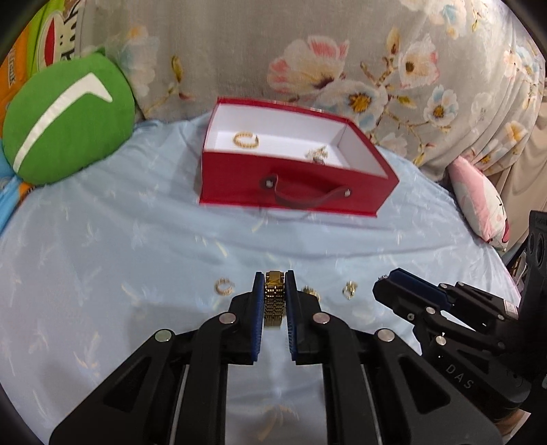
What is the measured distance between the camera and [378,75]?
40.3 cm

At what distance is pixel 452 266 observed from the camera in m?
0.33

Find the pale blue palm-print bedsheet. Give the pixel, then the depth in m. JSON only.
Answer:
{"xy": [102, 246], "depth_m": 0.202}

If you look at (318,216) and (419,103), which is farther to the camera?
(419,103)

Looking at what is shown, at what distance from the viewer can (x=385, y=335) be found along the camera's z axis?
62 millimetres

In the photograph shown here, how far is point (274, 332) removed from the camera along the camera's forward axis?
19.1cm

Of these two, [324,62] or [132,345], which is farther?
[324,62]

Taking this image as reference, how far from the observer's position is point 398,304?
117 mm

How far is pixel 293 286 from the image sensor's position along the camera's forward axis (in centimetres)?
10.2

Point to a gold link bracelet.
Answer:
(274, 302)

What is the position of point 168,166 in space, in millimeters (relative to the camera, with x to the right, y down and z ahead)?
(-192, -102, 344)

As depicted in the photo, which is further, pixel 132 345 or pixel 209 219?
pixel 209 219

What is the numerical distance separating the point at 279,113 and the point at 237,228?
314 millimetres

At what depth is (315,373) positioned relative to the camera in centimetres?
16.4

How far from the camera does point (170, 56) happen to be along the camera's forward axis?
322 mm

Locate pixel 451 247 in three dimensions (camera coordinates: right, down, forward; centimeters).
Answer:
(44.1, 6.3, 38.4)

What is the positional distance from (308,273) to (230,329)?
18.8cm

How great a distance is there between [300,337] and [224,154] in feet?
0.77

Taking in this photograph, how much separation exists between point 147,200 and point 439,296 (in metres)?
0.36
